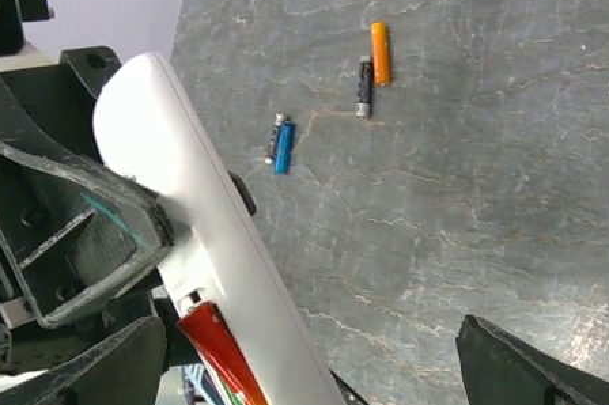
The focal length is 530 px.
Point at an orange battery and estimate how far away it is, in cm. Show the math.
Pixel: (378, 30)
Opposite edges: (378, 22), (383, 84)
Size in pixels = √((383 − 378)² + (84 − 22)²) = 62 px
Real size ≈ 4.4 cm
Depth = focal length × real size ÷ size in pixels = 530 × 4.4 ÷ 62 = 37.6 cm
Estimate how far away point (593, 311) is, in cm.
26.3
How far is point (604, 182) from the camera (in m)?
0.26
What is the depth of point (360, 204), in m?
0.38
